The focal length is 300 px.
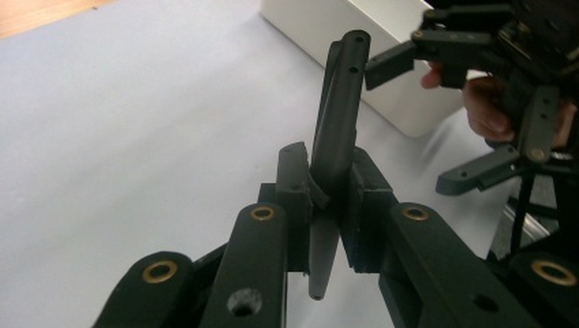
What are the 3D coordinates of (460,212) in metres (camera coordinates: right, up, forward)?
(0.200, -0.056, 0.344)

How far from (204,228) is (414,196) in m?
0.23

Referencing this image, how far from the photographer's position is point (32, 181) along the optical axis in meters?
0.23

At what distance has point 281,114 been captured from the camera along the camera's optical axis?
33.0 centimetres

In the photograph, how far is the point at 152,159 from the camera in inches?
10.48

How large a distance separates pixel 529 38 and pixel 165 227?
289 mm

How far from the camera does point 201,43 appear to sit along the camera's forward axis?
34.1 centimetres

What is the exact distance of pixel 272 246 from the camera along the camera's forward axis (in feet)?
0.20

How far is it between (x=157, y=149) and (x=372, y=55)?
0.783 ft

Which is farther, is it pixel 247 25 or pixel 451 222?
pixel 247 25

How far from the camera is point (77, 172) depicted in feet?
0.80

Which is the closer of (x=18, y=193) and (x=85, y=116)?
(x=18, y=193)

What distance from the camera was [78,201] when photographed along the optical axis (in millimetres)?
234

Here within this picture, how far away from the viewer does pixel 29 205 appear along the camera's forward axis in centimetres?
22.3

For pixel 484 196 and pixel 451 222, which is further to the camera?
pixel 484 196

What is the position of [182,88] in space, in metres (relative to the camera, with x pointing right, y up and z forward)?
(-0.112, 0.079, 0.307)

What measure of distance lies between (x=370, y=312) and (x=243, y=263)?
25.0 cm

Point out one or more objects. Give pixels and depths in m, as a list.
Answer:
- case [337,116]: 0.099 m
